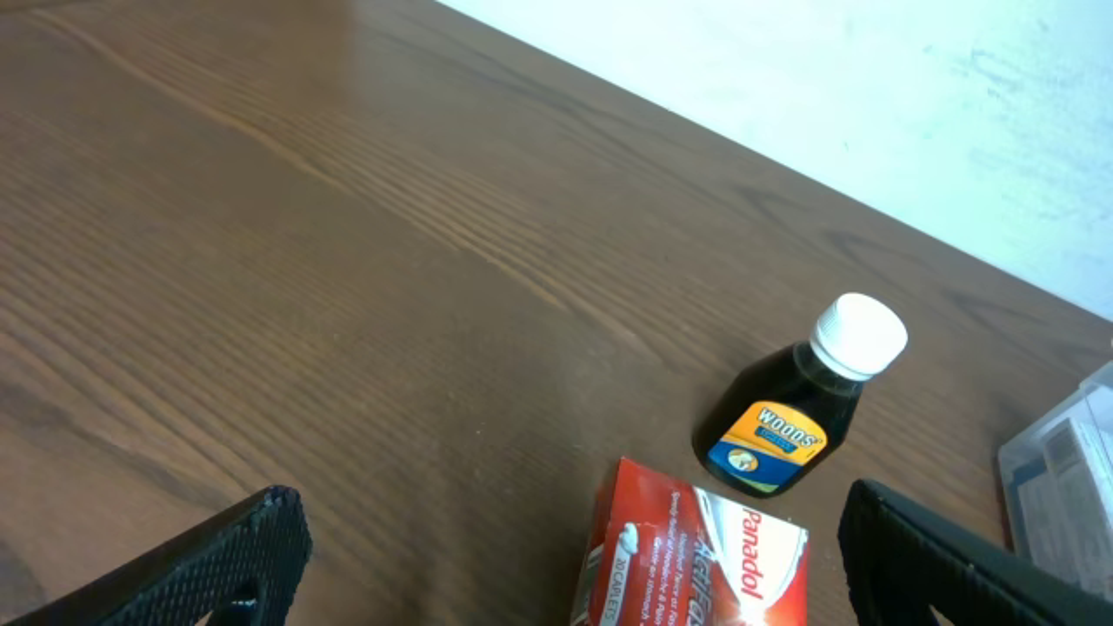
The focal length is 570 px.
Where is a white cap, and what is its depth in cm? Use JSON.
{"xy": [859, 336], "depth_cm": 21.3}
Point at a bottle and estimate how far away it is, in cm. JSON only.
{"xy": [771, 432], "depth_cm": 25.0}
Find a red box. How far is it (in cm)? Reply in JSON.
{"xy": [693, 562], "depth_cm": 21.3}
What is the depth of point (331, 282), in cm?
30.6
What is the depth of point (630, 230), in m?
0.42
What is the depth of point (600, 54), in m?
0.60
